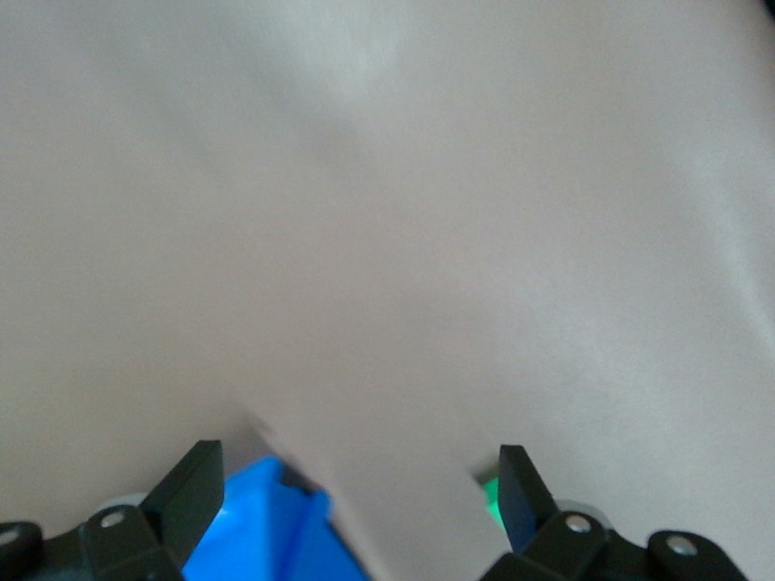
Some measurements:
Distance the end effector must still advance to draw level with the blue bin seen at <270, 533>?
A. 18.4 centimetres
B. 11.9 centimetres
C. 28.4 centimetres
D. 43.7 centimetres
A
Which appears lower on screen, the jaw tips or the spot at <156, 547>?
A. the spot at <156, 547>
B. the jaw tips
A
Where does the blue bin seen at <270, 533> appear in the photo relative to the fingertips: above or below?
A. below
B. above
A
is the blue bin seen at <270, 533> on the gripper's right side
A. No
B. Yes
A
